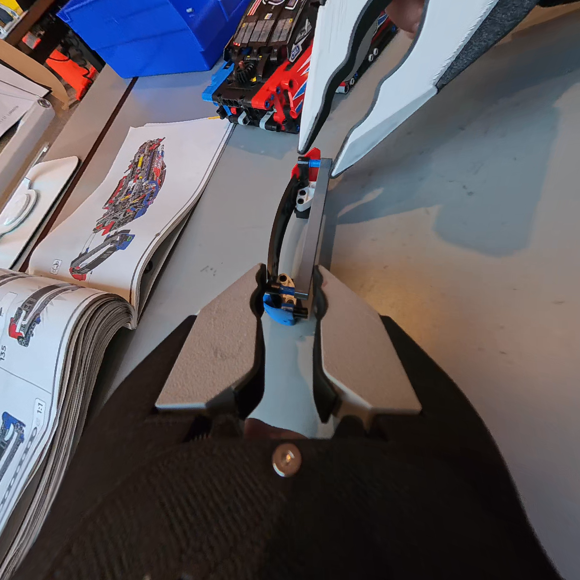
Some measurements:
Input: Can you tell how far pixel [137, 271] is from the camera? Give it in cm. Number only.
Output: 21.3
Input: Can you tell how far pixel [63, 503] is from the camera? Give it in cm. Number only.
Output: 4.7
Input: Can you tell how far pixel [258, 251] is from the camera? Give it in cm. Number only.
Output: 20.5
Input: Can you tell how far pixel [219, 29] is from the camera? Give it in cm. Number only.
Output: 34.0
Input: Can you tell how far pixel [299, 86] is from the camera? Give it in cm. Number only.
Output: 20.3
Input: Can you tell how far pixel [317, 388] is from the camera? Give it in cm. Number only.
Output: 7.6
